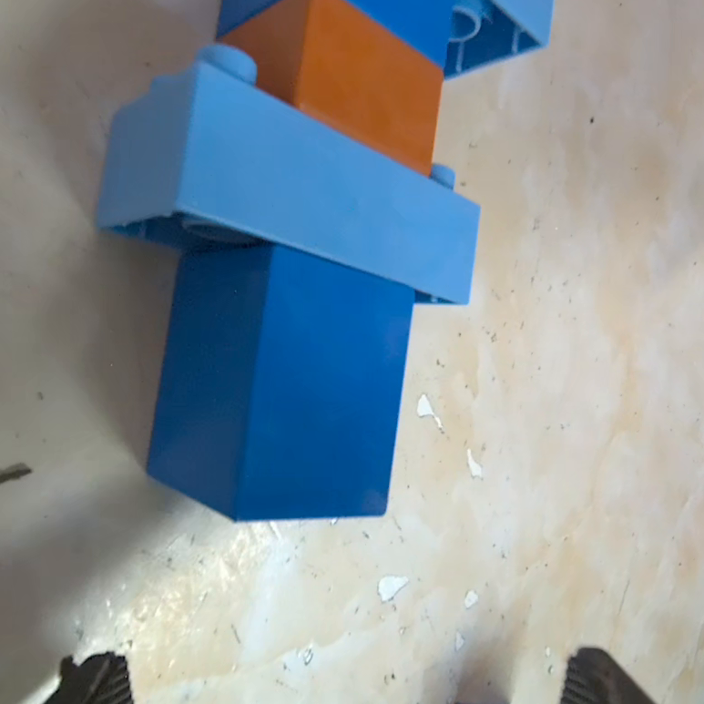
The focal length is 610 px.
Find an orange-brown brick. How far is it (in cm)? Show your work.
Position in the image: (335, 63)
Opposite edges: (255, 15), (436, 118)
Span in the image = √((436 - 255)² + (118 - 15)²) = 208 px
Physical span ≈ 3.5 cm
Depth = focal length · physical span / span in the image = 610 · 3.5 / 208 = 10.3 cm
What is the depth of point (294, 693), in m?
0.136
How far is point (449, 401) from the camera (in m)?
0.167
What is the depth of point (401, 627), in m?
0.158
